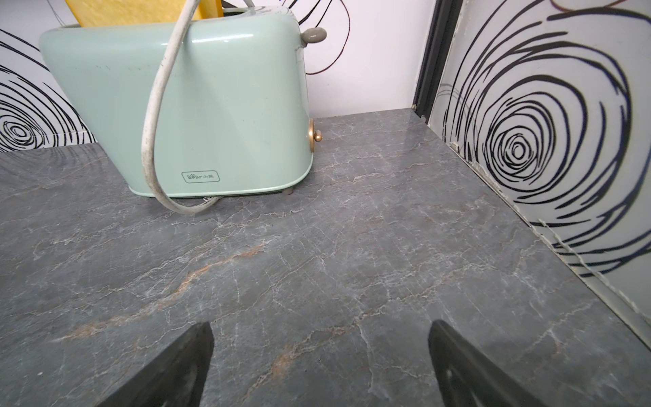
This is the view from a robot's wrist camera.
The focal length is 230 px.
The photo places the spot at pixel [503, 130] at a depth of 31.2 cm.
The camera sees the spot at pixel [104, 245] at a depth of 24.4 cm.
In terms of distance to the camera, between the spot at pixel [574, 196] and the spot at pixel [393, 381] the larger belongs to the spot at pixel [574, 196].
Looking through the camera, the spot at pixel [569, 342] is about 16.4 cm away.
The range from the camera to the spot at pixel [48, 18] is 33.7 cm.
Taking depth into account, the spot at pixel [569, 342] and the spot at pixel [503, 130] are 24.9 cm apart.
Along the camera's viewing axis, the spot at pixel [212, 122] is 20.6 cm out.
